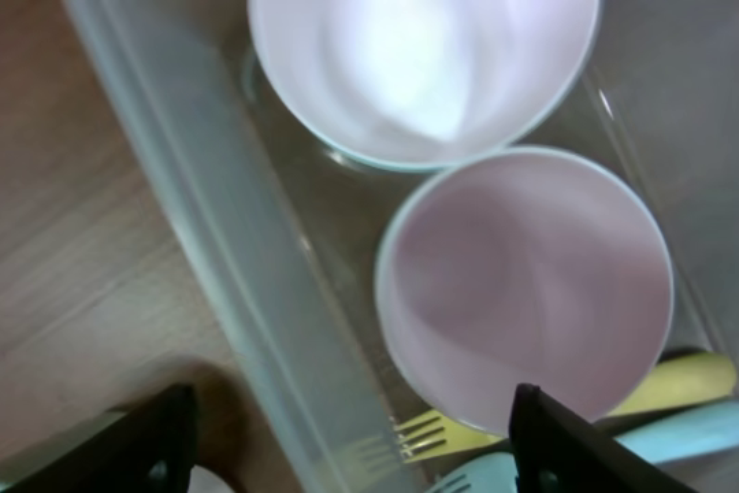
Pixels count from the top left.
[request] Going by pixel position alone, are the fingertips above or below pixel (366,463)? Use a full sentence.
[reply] The fingertips appear above pixel (366,463) in the image.
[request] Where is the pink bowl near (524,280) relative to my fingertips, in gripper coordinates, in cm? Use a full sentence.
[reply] The fingertips will meet the pink bowl near (524,280) after a gripper-frame move of 8.0 cm to the right, 3.4 cm down and 11.1 cm forward.
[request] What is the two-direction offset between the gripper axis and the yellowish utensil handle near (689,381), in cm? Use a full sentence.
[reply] In the end effector's frame, pointing the fingers straight at the yellowish utensil handle near (689,381) calls for a shift of 15.7 cm to the right and 7.5 cm down.
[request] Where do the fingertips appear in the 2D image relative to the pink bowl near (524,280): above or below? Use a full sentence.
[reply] In the 2D image, the fingertips are below the pink bowl near (524,280).
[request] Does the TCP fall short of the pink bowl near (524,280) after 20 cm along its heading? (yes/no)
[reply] No.
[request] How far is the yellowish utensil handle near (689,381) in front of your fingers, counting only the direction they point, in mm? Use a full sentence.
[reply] Along where the gripper points, the separation between its tips and the yellowish utensil handle near (689,381) is 88 mm.
